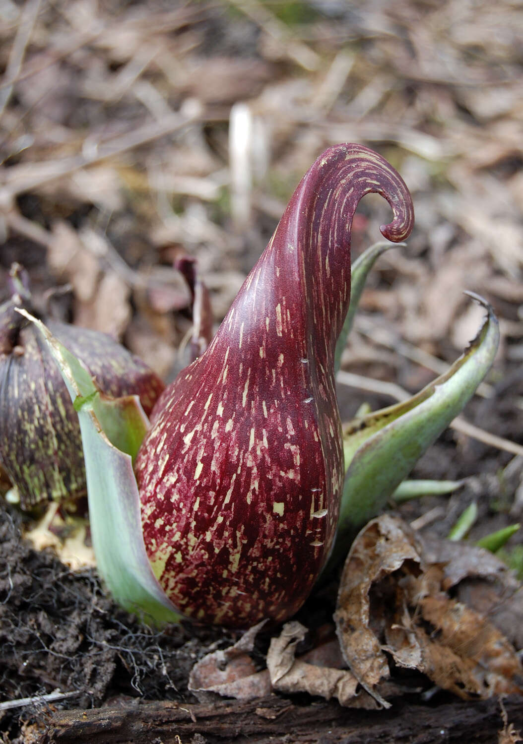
In this image, the depth of the green leaf tip at x=113, y=489 is roughly 8.2 inches.
The broken leaf fragment at x=310, y=672 is at a depth of 8.6 inches.
Between the dry brown leaf at x=356, y=591 and the broken leaf fragment at x=310, y=672, the distance is 0.8 inches.
Seen from the camera, the dry brown leaf at x=356, y=591 lies at a depth of 8.7 inches.
From the viewpoint of this photo, pixel x=174, y=485 is 7.9 inches away.
